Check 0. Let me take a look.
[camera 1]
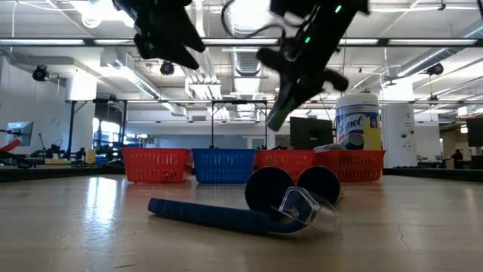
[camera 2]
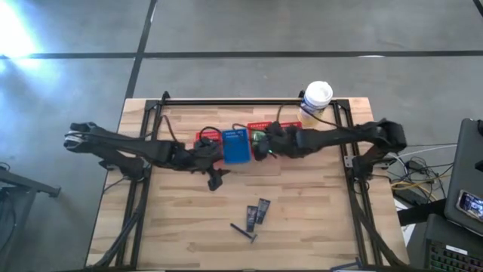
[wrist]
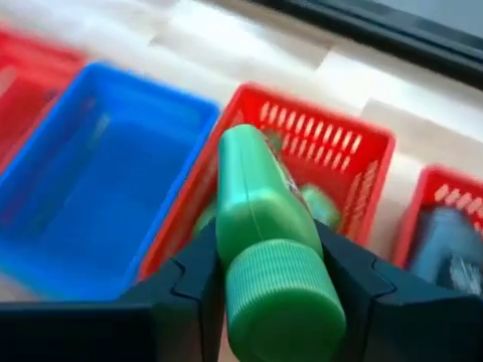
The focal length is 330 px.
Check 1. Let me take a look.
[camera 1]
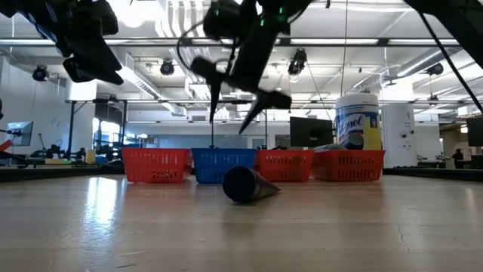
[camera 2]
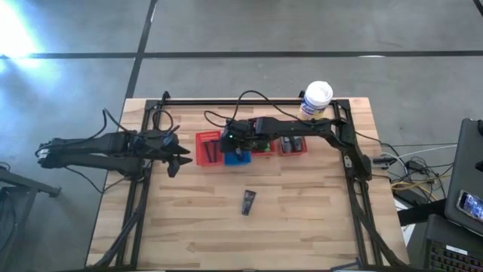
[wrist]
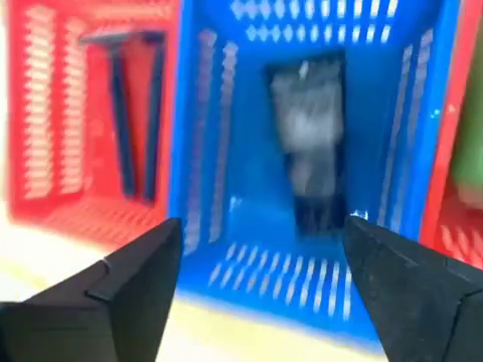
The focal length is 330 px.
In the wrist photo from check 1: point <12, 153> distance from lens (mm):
200
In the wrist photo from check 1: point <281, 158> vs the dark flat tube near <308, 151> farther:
point <281, 158>
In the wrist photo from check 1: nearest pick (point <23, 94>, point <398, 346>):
point <398, 346>
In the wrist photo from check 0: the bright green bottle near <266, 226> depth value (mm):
73
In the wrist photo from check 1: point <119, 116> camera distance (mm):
222
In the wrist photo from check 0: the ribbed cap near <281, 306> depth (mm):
59
